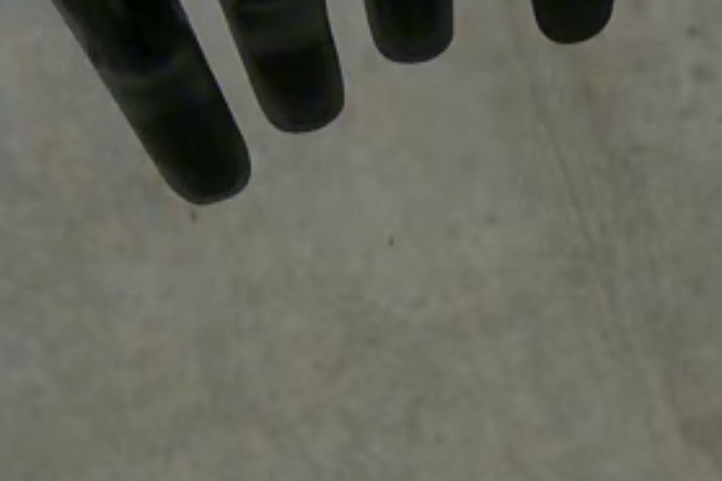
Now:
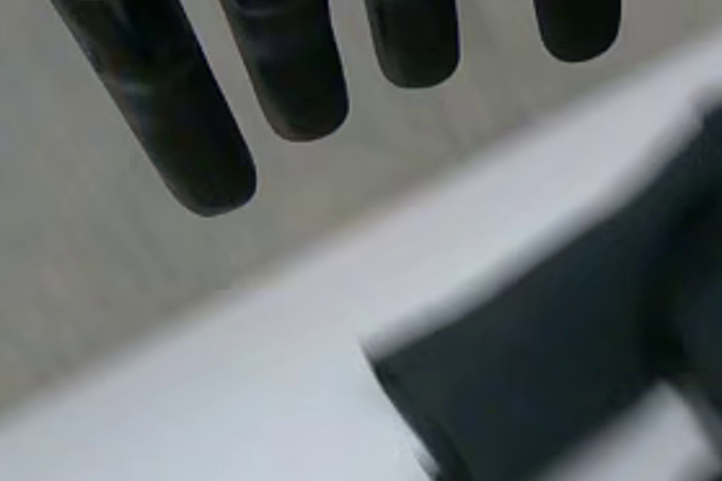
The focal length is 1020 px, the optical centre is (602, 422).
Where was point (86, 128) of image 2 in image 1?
out of view
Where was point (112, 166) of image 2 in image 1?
out of view
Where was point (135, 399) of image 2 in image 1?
out of view
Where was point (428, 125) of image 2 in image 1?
out of view
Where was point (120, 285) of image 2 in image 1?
out of view
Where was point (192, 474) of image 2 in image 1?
out of view
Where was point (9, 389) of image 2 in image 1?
out of view
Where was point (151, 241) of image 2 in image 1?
out of view
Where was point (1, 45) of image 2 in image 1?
[315, 461]
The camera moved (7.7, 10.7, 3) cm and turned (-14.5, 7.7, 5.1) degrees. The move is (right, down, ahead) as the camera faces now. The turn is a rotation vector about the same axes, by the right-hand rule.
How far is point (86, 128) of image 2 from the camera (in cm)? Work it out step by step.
In image 1: out of view, so can't triangulate
Depth by eye ≈ 64.3 cm
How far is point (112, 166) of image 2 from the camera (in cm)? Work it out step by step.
In image 1: out of view, so can't triangulate
Depth by eye ≈ 65.7 cm
